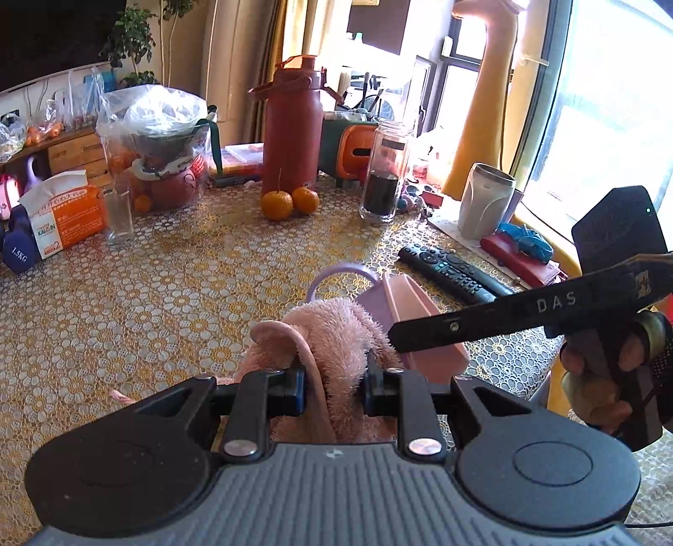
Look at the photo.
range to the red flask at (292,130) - 47.3 centimetres.
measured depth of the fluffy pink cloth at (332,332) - 12.9 centimetres.
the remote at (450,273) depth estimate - 41.4 centimetres.
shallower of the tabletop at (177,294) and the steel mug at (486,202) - The tabletop.
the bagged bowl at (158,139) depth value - 39.2 centimetres.
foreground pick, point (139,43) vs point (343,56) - Point (139,43).
